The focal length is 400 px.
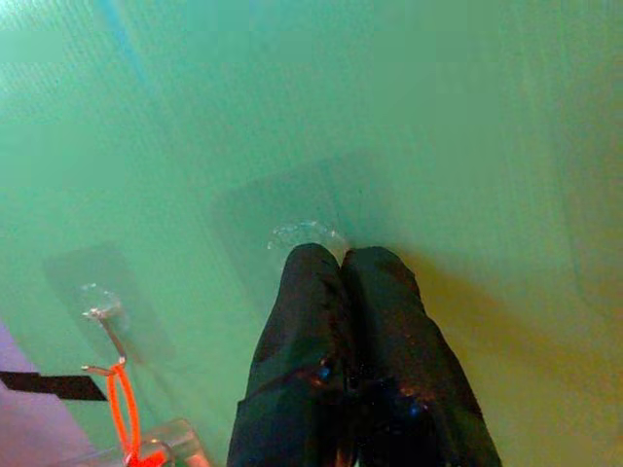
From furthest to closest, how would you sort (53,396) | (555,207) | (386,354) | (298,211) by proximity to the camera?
1. (53,396)
2. (298,211)
3. (555,207)
4. (386,354)

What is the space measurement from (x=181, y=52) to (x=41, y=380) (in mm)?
217

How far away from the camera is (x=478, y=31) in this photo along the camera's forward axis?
7.5 cm

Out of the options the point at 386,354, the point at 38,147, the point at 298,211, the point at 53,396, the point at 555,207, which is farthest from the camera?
the point at 53,396

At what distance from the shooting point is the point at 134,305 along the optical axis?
149mm

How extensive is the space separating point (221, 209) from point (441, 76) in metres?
0.067

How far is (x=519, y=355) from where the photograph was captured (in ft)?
0.333

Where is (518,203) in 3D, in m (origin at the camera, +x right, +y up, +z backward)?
(0.045, 0.005, -0.086)

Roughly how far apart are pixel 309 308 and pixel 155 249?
8.1cm

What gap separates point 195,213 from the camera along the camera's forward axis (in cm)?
11.8

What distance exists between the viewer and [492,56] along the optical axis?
0.250 feet

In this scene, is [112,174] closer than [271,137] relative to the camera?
No

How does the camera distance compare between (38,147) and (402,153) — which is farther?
(38,147)

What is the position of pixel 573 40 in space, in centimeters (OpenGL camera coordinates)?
(4.7, 3.4, -7.1)

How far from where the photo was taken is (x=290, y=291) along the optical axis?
0.252 feet

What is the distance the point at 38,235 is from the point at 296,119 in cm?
12.4

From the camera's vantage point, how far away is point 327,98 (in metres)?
0.091

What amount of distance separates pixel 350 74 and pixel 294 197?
0.034 m

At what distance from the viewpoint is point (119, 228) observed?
13.3cm

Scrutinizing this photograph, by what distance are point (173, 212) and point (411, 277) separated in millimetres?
73

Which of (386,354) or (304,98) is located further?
(304,98)

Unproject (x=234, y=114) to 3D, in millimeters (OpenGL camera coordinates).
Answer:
(-20, 29, -100)

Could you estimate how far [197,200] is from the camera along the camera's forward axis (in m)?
0.116
